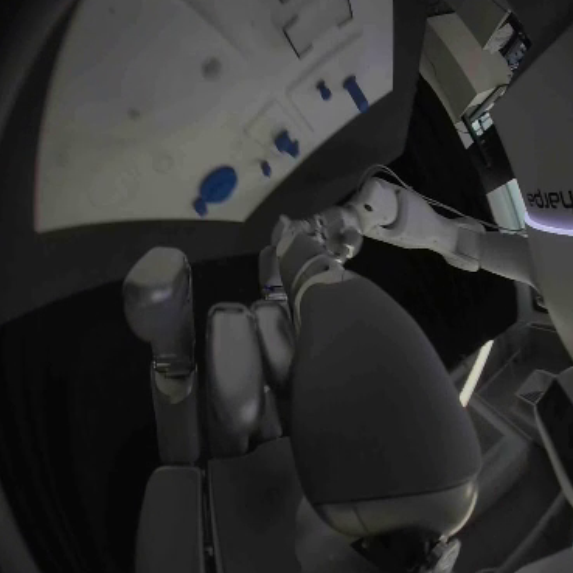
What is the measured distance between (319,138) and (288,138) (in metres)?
0.098

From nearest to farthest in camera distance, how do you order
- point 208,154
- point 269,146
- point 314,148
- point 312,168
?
point 208,154 → point 269,146 → point 314,148 → point 312,168

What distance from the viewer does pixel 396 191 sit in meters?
0.424

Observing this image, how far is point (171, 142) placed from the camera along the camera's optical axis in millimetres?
195

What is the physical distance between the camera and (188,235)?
0.391 meters

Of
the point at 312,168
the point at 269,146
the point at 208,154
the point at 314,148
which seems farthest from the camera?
the point at 312,168

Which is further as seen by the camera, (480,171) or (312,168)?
(480,171)

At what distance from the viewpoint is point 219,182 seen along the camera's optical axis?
0.297 meters

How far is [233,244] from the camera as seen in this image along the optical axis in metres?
0.570

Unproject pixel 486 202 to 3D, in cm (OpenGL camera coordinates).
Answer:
(127.8, 48.5, -92.7)

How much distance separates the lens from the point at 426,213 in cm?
43.1

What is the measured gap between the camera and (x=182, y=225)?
0.352 metres

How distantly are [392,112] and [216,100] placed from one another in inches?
15.22

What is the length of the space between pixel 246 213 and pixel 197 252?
13.5 centimetres

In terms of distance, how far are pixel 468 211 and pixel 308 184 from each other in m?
1.233

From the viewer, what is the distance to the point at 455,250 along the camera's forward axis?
0.444 meters

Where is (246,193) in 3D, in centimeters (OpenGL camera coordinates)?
(-8.0, 14.4, -39.2)

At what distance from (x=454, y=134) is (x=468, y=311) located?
38.27 inches

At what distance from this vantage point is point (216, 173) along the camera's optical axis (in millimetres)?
285

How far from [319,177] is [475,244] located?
0.440 metres

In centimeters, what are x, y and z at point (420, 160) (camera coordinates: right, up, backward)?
(85.0, 69.1, -111.2)

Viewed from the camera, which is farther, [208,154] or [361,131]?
[361,131]
